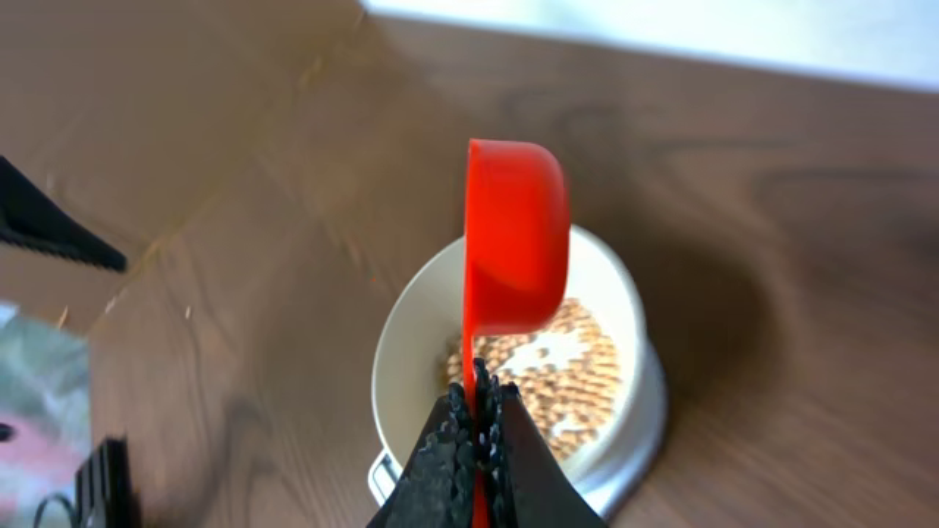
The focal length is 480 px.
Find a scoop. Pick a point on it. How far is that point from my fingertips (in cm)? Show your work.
Where the fingertips would meet: at (464, 436), depth ≈ 9.5 cm
Scoop: at (517, 189), depth ≈ 12.5 cm
Ahead = object depth - fingertip depth = 12.5 - 9.5 = 3.0 cm
Right of the fingertips ≈ 1.4 cm
Down from the fingertips ≈ -5.4 cm
Distance = sqrt(ahead^2 + right^2 + down^2) = sqrt(3.0^2 + 1.4^2 + (-5.4)^2) = 6.3 cm
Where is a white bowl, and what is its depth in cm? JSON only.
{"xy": [426, 317], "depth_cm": 33.3}
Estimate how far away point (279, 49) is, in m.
0.84
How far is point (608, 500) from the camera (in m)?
0.27
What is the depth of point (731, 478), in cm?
26.5
